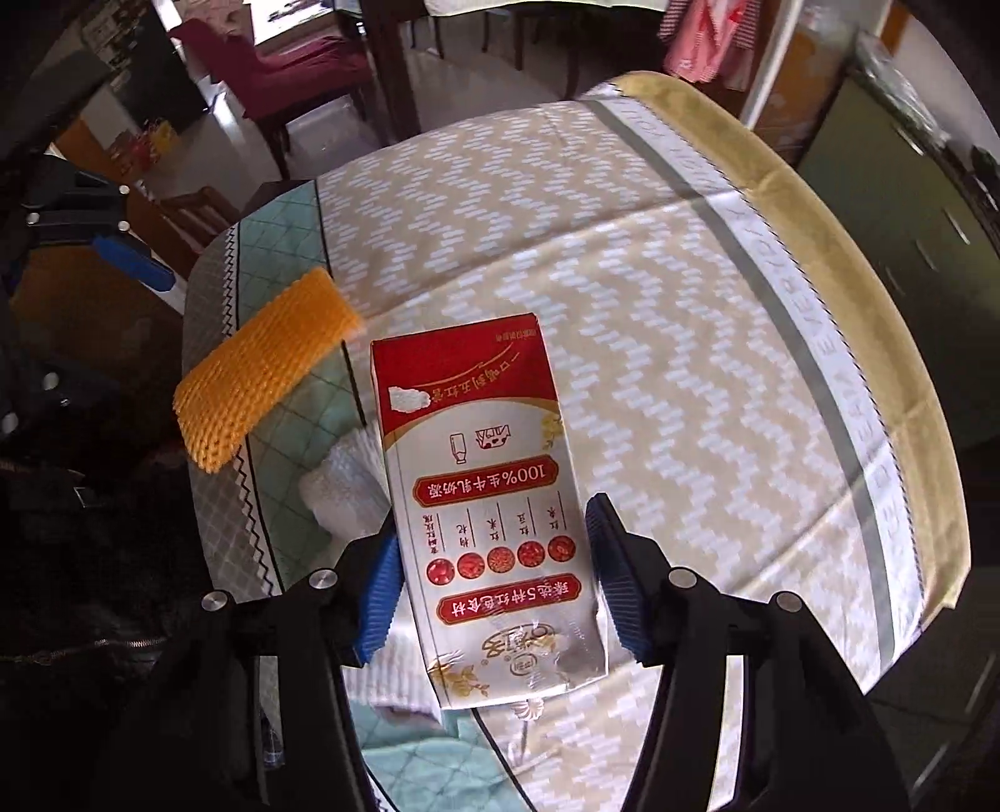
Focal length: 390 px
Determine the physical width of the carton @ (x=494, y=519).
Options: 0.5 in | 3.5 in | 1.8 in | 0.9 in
1.8 in
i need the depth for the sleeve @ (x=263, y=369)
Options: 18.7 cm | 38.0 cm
18.7 cm
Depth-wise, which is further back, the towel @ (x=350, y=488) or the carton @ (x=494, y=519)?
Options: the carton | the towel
the towel
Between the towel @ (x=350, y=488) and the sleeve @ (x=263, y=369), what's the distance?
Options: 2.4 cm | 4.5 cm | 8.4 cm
8.4 cm
